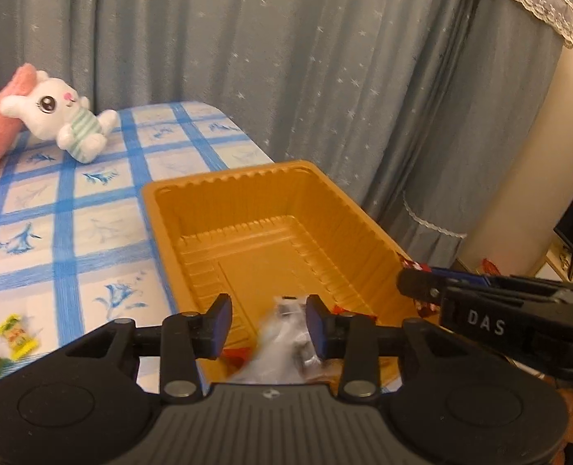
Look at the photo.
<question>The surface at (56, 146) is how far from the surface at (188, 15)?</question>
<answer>42.4 centimetres.</answer>
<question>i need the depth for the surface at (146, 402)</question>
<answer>5.2 centimetres.</answer>
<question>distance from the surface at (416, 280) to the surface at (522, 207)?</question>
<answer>136.2 centimetres.</answer>
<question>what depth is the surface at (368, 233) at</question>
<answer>31.5 centimetres.</answer>
